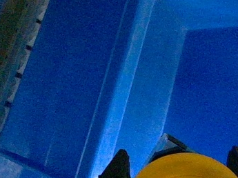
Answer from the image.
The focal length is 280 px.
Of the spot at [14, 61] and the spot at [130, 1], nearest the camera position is the spot at [130, 1].
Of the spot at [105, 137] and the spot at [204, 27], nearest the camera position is the spot at [105, 137].
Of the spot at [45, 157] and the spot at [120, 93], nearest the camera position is the spot at [120, 93].
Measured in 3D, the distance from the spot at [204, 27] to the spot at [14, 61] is 39.4 centimetres.
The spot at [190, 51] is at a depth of 59.5 centimetres.
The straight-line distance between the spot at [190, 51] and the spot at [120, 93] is 42.4 centimetres.
